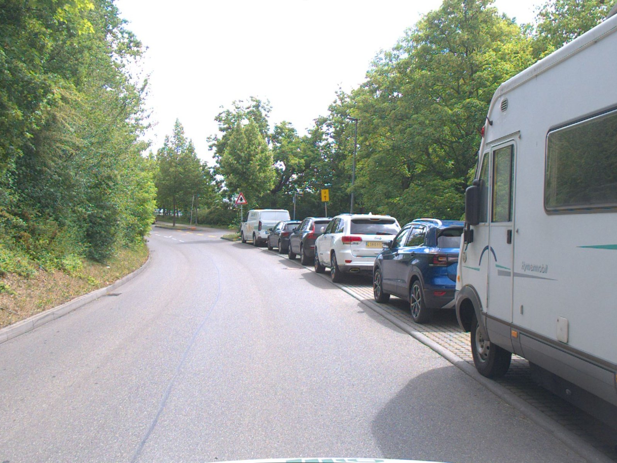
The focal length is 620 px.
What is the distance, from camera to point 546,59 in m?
5.06

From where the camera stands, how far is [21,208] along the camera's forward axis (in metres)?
13.9

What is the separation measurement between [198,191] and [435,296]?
51835mm

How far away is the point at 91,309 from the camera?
1200 cm

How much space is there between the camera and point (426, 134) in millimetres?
24458

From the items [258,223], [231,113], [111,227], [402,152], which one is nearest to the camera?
[111,227]

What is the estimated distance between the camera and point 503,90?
18.7 ft

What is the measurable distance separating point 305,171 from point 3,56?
171ft

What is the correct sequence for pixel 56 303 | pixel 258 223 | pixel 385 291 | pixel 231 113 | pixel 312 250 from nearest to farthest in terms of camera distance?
pixel 56 303
pixel 385 291
pixel 312 250
pixel 258 223
pixel 231 113

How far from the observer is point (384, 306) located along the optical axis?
11.6 m

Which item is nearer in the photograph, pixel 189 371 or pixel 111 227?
pixel 189 371

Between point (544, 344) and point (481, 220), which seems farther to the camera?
point (481, 220)

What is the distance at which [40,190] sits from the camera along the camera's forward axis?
1407 cm

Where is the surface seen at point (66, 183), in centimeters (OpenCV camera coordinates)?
(-590, -112, 1516)

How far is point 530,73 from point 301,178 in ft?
183

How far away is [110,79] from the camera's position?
18.6 m

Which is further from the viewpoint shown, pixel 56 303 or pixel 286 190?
pixel 286 190

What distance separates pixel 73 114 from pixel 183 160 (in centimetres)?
4486

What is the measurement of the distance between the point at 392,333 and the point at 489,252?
10.5ft

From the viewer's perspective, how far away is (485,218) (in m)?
6.15

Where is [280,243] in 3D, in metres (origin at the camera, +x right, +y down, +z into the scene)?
(-1.32, 0.52, 28.89)

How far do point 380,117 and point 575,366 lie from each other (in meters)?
24.8

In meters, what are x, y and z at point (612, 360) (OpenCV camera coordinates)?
(1.86, 0.75, 3.82)
